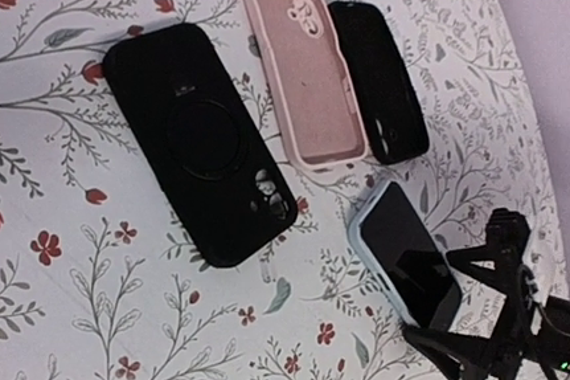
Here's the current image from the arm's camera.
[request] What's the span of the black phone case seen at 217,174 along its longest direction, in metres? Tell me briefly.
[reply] Physically, the black phone case seen at 217,174 is about 0.148 m in length.
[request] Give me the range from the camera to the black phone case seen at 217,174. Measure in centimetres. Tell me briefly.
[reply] The z-distance from the camera to the black phone case seen at 217,174 is 26.7 cm.
